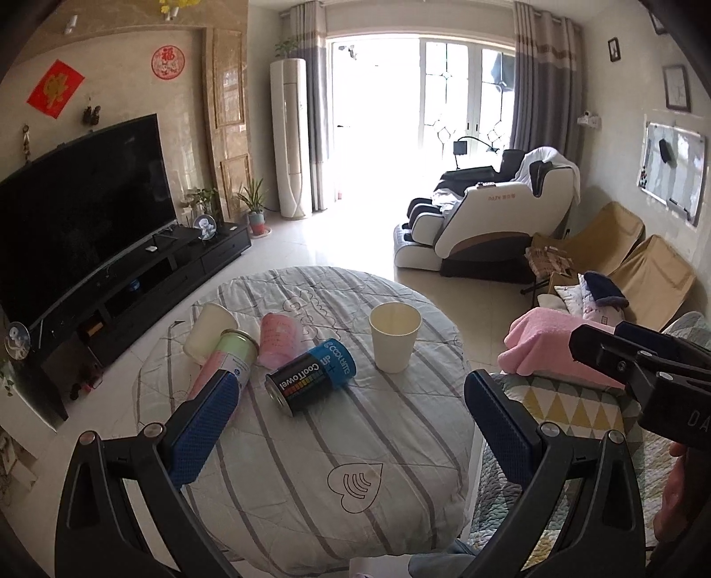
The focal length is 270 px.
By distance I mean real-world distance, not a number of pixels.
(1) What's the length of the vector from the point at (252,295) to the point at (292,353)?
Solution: 0.7ft
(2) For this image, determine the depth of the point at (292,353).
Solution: 1.3ft
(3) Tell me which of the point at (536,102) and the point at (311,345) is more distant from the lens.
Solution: The point at (536,102)
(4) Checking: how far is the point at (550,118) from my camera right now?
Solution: 5.1ft
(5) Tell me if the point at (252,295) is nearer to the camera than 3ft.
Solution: Yes
